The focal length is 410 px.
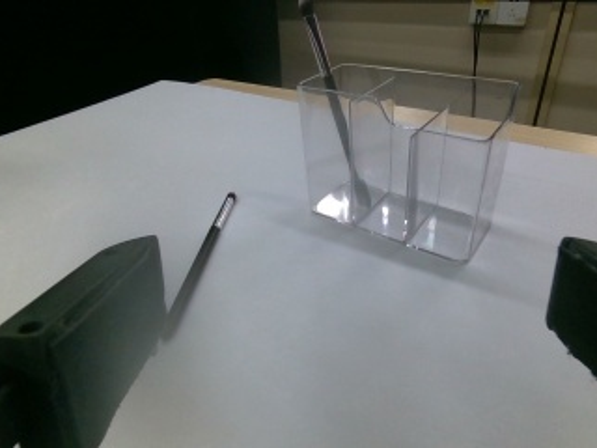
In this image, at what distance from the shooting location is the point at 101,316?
6.8 cm

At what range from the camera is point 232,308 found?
24.5cm

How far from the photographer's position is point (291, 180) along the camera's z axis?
0.37 m

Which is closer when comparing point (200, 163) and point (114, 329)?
point (114, 329)

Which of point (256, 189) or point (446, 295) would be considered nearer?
point (446, 295)

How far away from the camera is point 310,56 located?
1.71 metres

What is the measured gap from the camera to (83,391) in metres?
0.06

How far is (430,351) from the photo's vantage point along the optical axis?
205 millimetres

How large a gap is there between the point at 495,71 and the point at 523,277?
52.66 inches

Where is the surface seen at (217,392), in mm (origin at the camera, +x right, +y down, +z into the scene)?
(-39, 82, 199)

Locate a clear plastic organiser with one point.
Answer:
(409, 176)

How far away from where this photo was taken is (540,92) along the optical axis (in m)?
1.29

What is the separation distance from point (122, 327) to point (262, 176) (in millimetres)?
310

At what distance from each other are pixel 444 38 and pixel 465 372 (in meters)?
1.44

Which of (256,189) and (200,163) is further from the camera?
(200,163)

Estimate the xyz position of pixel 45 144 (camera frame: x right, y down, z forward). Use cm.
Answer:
(-30.0, -9.5, 49.4)

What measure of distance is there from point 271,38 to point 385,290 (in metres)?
1.30

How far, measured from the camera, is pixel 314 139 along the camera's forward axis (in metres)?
0.28
